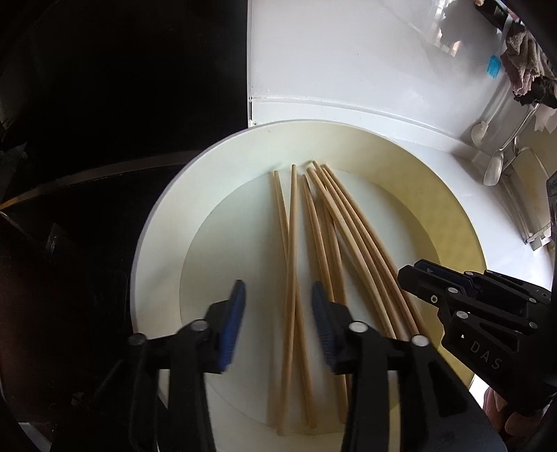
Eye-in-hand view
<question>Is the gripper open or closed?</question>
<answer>It is open</answer>
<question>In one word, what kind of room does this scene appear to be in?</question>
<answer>Kitchen</answer>
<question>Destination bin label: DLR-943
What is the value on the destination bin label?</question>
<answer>DLR-943</answer>
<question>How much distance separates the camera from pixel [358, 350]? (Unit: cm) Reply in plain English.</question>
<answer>Maybe 6.7cm.</answer>
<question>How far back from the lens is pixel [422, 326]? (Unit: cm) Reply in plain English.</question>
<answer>Close to 14.9cm.</answer>
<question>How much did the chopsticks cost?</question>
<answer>The photo can't tell</answer>
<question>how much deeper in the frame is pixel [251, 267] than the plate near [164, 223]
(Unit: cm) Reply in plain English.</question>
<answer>Depth difference is 3.7cm.</answer>
